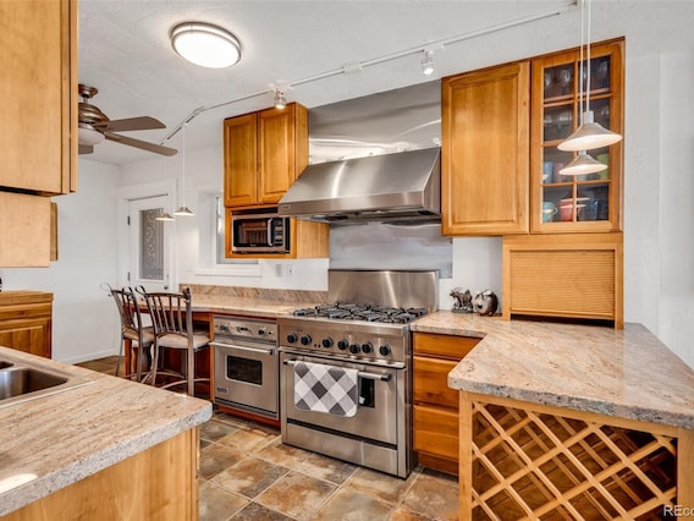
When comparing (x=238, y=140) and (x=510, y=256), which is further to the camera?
(x=238, y=140)

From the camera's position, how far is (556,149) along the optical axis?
2215 mm

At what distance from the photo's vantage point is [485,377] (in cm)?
130

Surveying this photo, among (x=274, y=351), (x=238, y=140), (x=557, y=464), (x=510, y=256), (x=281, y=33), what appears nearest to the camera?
(x=557, y=464)

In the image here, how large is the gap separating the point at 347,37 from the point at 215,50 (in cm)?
69

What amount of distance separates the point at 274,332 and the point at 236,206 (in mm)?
1195

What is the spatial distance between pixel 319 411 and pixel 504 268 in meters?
1.45

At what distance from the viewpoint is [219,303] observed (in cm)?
326

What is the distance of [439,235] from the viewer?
2827mm

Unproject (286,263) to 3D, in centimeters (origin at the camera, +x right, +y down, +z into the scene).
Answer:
(-56, 3, 361)

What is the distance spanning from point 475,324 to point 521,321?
33cm

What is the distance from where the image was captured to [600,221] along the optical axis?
2089 mm

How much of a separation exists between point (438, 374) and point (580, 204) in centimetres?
125

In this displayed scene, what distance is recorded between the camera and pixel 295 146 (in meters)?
3.03

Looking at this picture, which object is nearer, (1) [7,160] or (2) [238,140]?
(1) [7,160]

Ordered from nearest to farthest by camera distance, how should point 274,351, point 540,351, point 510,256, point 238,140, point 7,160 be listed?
point 7,160
point 540,351
point 510,256
point 274,351
point 238,140

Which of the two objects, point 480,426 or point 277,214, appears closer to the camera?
point 480,426

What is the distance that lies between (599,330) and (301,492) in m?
1.84

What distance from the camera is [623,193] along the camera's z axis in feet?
6.73

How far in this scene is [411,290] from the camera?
2904 mm

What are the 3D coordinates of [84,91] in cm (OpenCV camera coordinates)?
(-162, -105, 242)

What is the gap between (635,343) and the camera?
5.89 ft

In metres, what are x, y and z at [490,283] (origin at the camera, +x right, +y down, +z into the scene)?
(1.00, 0.16, 2.67)
